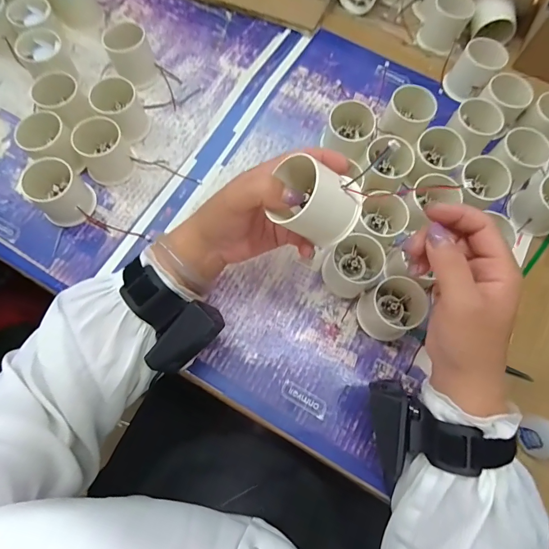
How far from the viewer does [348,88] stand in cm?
46.3

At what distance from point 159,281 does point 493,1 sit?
0.551m

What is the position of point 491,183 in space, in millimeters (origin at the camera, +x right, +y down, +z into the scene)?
(245, -102, 407)

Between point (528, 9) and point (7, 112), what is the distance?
2.255 feet

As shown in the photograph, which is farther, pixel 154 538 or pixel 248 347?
pixel 248 347

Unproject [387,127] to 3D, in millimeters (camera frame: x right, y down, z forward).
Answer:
(132, -173, 422)

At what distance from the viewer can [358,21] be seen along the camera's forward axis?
50.8cm

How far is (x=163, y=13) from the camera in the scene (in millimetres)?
507

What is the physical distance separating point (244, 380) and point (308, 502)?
0.479 ft

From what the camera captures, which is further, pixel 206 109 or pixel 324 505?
pixel 206 109

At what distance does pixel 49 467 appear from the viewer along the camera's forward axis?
27.7 cm

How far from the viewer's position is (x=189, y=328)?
0.292 m

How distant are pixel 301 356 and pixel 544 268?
0.293m

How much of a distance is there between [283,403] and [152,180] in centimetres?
28.9

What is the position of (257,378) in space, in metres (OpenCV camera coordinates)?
(-0.017, 0.104, 0.355)

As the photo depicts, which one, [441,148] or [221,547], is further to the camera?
[441,148]

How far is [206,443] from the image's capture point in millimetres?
430

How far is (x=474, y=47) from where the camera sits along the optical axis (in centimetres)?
42.8

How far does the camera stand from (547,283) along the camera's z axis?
39.7cm

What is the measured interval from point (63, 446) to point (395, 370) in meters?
0.307

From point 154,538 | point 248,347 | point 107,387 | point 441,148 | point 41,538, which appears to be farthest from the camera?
point 441,148

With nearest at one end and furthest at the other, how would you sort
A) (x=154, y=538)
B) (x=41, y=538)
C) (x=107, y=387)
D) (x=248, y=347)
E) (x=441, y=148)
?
(x=41, y=538) → (x=154, y=538) → (x=107, y=387) → (x=248, y=347) → (x=441, y=148)

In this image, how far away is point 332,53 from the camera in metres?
0.479
